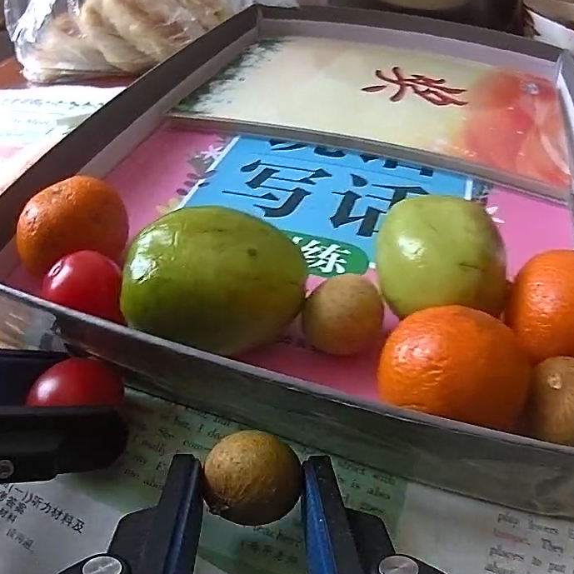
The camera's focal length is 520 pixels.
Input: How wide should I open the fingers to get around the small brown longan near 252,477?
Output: approximately 2.3 centimetres
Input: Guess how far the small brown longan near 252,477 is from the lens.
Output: approximately 10.9 centimetres
